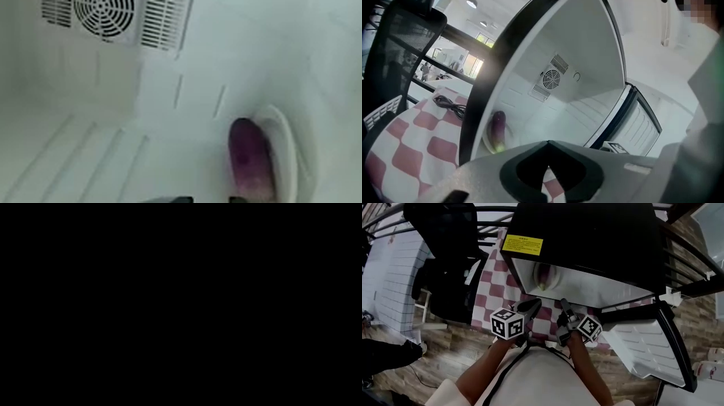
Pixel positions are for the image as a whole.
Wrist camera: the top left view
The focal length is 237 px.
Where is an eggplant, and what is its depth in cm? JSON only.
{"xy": [249, 152], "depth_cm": 28.6}
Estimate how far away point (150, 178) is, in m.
0.292
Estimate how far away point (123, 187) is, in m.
0.269
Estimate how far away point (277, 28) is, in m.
0.282
